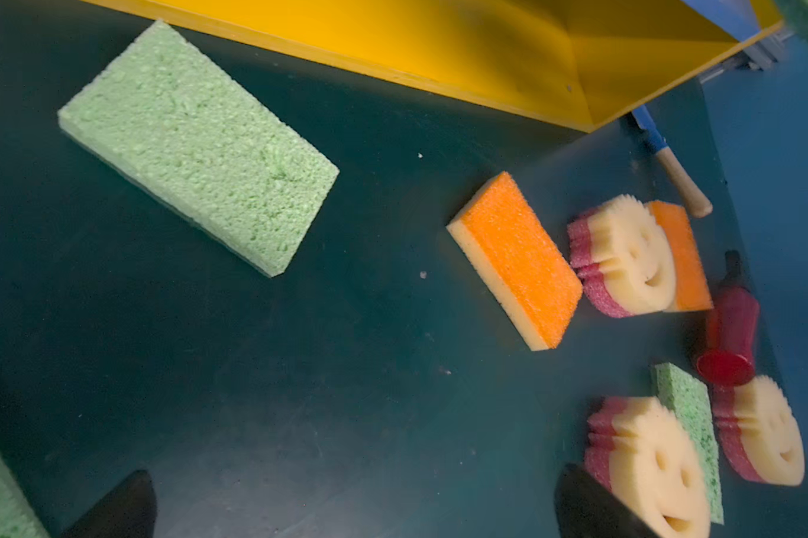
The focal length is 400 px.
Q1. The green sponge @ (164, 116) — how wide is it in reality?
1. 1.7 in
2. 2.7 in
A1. 2. 2.7 in

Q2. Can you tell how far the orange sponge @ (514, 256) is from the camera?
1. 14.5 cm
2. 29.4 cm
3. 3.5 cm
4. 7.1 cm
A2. 2. 29.4 cm

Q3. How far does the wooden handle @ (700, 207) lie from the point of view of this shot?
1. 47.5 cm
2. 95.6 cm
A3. 1. 47.5 cm

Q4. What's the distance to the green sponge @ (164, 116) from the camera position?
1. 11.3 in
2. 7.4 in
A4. 2. 7.4 in

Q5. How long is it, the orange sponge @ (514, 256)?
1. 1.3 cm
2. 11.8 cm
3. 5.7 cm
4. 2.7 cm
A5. 2. 11.8 cm

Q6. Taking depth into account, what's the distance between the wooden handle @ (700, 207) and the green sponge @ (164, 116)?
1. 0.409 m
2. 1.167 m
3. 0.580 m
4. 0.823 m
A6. 3. 0.580 m

